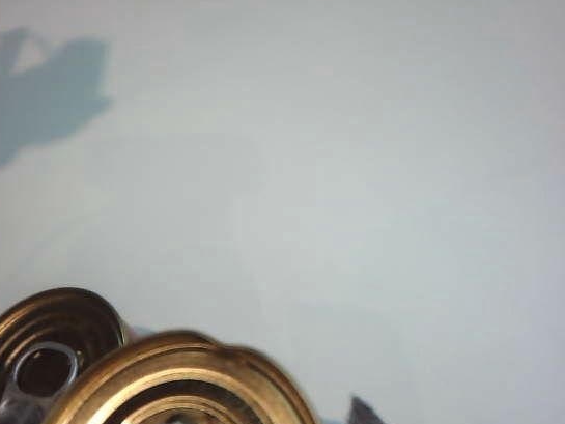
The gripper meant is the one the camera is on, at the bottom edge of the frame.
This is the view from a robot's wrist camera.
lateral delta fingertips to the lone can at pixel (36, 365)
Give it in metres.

0.049 metres left or so.

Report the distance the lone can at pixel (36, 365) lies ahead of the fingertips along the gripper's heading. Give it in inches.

Looks like 1.2 inches.

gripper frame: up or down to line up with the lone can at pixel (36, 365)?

Go down.

